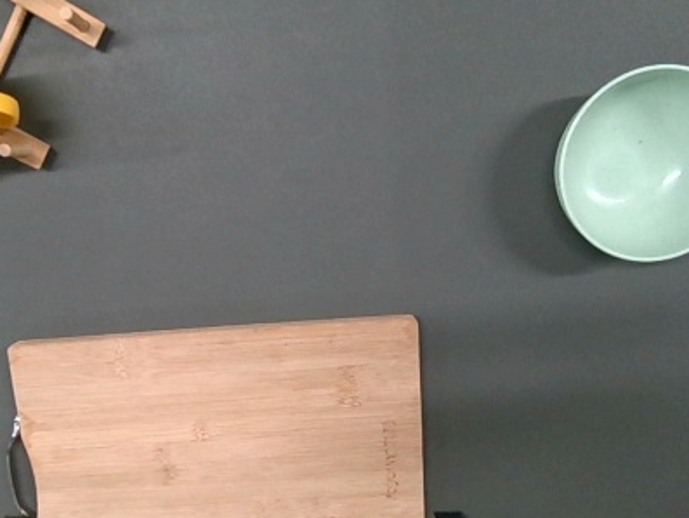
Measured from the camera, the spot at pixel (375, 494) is 553 millimeters away.
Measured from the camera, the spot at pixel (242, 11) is 506 millimeters away.
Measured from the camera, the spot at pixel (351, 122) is 523 millimeters away.
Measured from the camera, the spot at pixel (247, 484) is 544 millimeters away.
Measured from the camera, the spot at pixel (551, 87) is 531 millimeters away.
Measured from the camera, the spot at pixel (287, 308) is 538 millimeters away.
